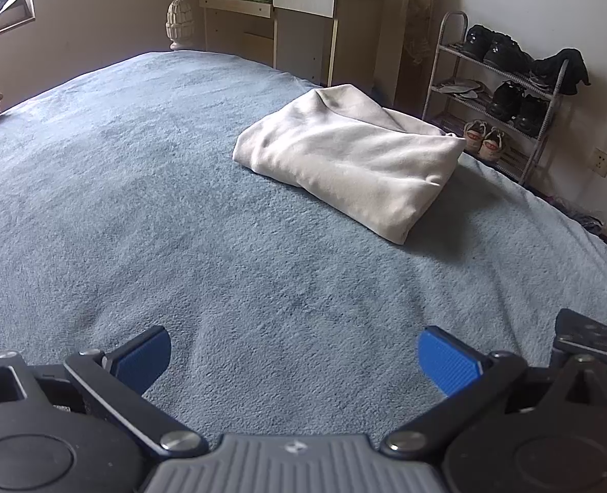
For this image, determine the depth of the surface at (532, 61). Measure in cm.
101.7
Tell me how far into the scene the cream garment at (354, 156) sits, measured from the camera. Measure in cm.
46.5
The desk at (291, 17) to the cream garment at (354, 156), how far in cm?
104.0
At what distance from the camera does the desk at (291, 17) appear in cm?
121.1
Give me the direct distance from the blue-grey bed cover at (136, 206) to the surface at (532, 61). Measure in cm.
127.8
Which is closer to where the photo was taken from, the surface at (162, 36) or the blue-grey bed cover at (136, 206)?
blue-grey bed cover at (136, 206)
